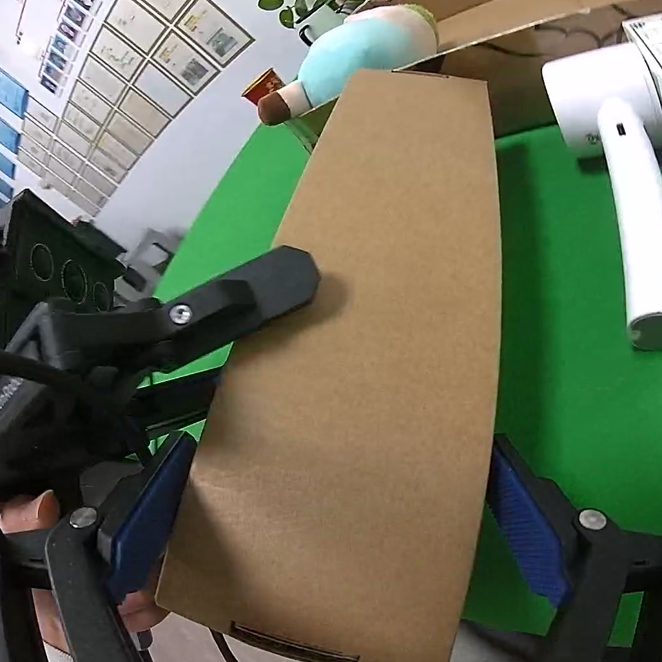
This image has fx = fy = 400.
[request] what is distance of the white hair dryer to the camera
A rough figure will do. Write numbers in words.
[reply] Five inches.
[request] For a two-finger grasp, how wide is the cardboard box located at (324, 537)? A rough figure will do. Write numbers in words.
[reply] Three inches.
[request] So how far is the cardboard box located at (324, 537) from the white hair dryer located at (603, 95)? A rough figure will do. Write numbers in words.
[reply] Eight inches.
